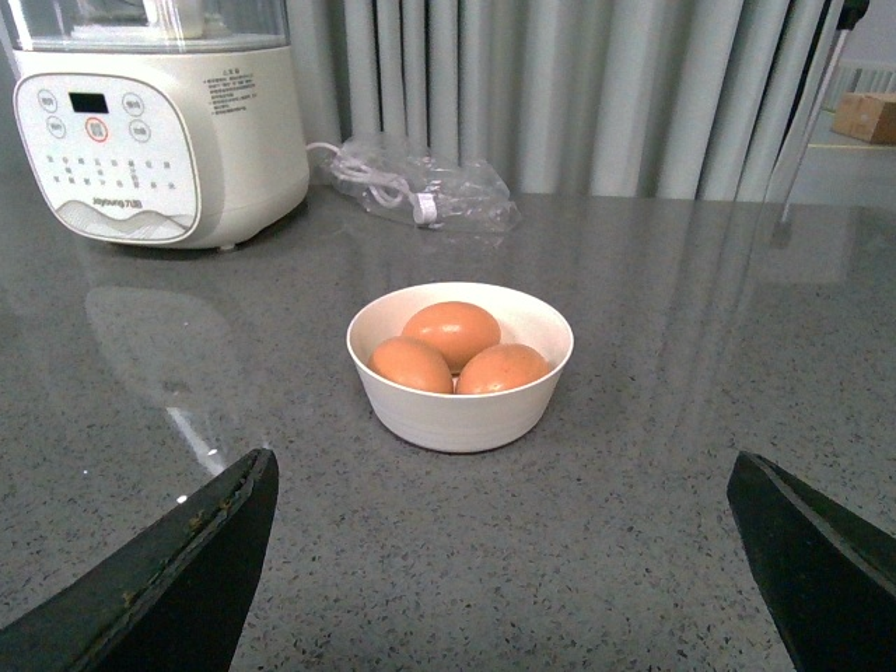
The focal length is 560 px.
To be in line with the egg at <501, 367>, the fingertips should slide 1.7 cm to the right.
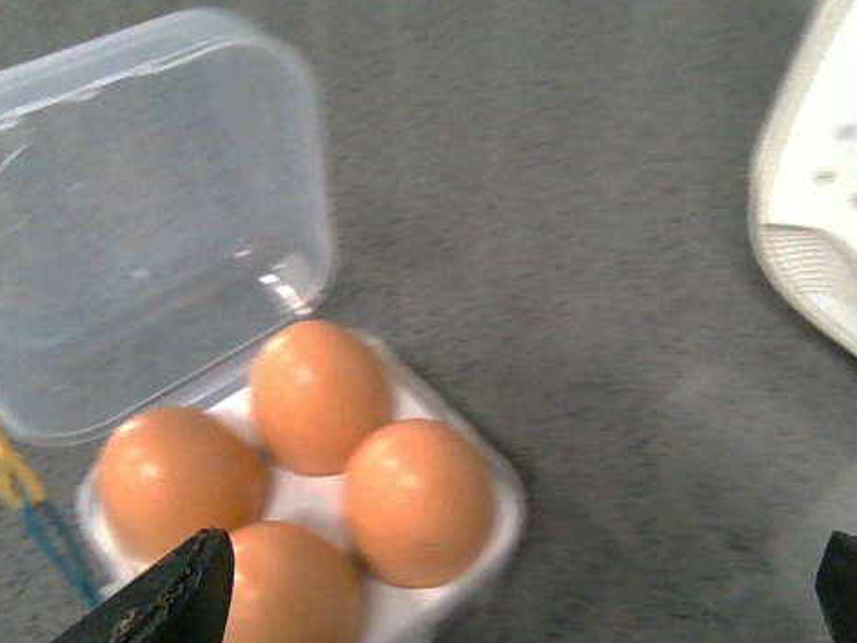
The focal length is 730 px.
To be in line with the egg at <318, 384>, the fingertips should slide 4.8 cm to the left.
